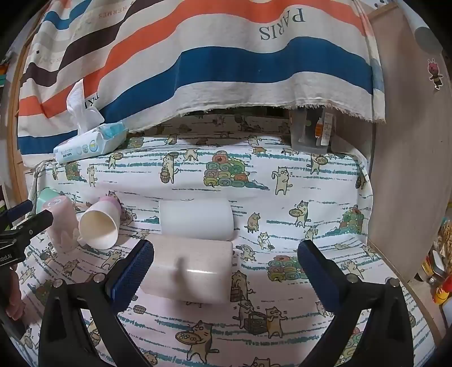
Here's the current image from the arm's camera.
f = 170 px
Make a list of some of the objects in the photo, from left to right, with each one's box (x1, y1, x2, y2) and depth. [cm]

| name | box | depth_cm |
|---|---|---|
| wet wipes pack | [53, 121, 128, 164] | 28.7 |
| white cylinder | [79, 198, 121, 250] | 28.0 |
| white cylinder | [140, 234, 232, 303] | 14.9 |
| white cylinder | [159, 198, 234, 241] | 25.3 |
| clear plastic container | [290, 107, 329, 155] | 26.1 |

